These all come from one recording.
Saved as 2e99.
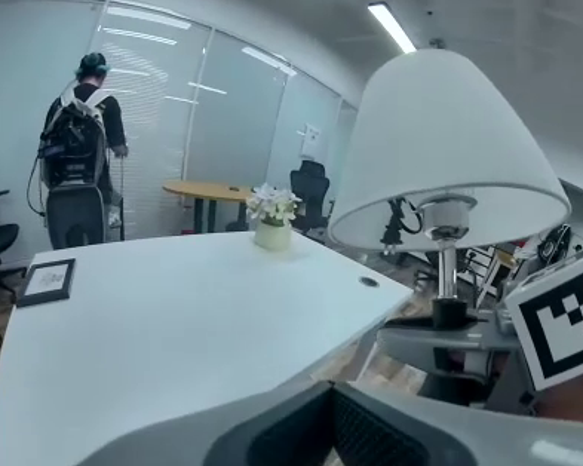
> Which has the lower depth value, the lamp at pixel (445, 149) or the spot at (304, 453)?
the spot at (304, 453)
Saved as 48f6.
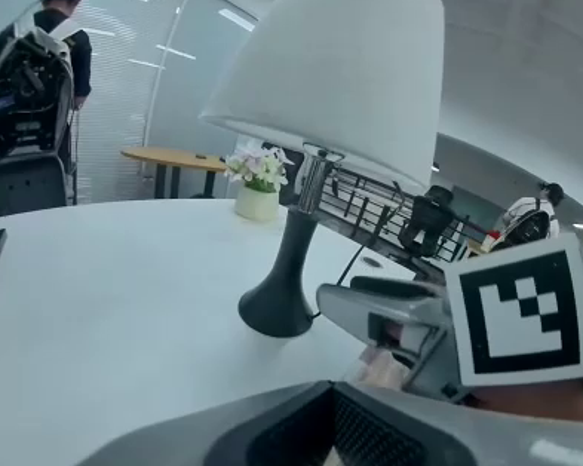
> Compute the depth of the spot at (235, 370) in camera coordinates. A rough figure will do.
7 in
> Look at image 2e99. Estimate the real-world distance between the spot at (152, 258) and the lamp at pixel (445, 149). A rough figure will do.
23 in
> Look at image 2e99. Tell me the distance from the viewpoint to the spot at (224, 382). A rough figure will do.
9 in
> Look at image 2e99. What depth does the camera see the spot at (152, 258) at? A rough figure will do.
20 in
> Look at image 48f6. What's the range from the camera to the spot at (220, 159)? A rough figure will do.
74 in
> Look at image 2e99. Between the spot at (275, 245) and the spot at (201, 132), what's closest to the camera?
the spot at (275, 245)
